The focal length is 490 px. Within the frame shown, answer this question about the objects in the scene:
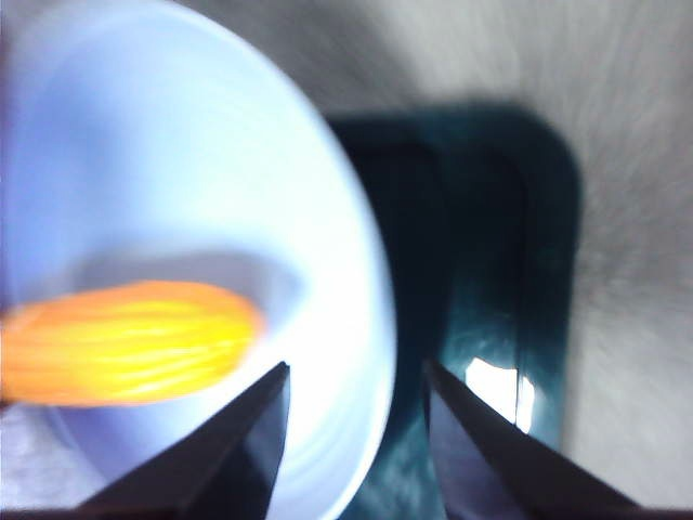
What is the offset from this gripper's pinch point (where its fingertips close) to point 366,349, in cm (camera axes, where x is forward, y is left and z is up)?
(4.0, -0.3, -0.1)

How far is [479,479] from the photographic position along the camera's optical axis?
0.082 meters

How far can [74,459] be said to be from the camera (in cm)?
28.0

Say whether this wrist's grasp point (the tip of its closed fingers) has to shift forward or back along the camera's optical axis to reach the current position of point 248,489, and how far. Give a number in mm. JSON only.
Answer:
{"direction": "back", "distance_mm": 34}

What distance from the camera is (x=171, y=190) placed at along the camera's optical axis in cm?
19.9

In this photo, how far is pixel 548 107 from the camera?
13.2cm

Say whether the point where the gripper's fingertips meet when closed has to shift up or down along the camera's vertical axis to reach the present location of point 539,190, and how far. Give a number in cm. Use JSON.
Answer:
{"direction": "up", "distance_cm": 4.9}

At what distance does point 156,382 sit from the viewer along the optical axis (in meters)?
0.169

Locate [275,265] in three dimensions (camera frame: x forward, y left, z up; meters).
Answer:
(0.180, 0.029, -0.003)

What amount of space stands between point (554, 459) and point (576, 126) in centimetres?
9.0

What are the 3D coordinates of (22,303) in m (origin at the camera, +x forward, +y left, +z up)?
(0.226, 0.154, -0.021)

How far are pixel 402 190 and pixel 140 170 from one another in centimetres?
11.6

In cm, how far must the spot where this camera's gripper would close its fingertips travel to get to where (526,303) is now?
5.5

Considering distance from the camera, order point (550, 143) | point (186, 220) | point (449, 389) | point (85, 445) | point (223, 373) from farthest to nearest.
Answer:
1. point (85, 445)
2. point (186, 220)
3. point (223, 373)
4. point (550, 143)
5. point (449, 389)

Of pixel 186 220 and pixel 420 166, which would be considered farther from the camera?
pixel 186 220

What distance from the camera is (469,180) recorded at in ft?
0.477

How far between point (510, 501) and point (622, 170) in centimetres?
9.4

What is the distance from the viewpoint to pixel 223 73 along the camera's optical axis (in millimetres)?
170

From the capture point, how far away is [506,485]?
0.071 metres

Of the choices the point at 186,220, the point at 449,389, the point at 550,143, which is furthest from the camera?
the point at 186,220

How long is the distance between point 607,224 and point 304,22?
0.378ft

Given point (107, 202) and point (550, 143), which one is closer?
point (550, 143)

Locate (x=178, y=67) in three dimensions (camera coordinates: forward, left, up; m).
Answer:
(0.177, 0.064, 0.069)

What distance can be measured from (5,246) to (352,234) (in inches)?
6.74

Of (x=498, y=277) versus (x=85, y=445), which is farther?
(x=85, y=445)

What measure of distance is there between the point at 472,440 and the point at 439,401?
0.70 inches

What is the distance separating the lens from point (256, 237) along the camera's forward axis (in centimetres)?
18.2
